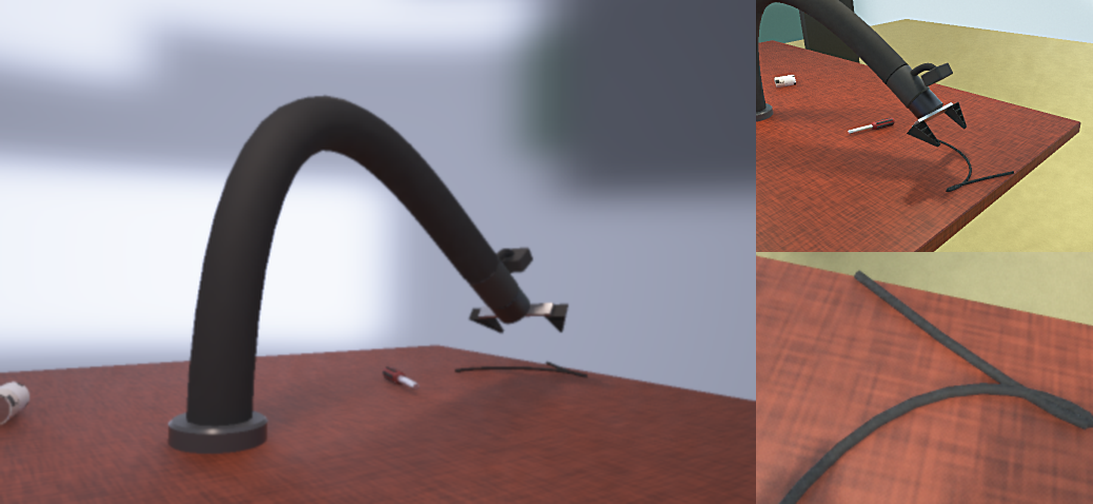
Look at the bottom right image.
Seen from the camera, of point [1000, 421] and point [1089, 288] the further one is point [1089, 288].
Seen from the camera, of point [990, 337] and point [837, 496] the further one is point [990, 337].
Point [888, 465] lies at roughly 17 centimeters from the camera.
Point [823, 486] lies at roughly 16 centimeters from the camera.
Point [762, 458] appears at a camera distance of 17 centimeters.
distance from point [888, 465] to point [762, 458] is roughly 5 centimeters
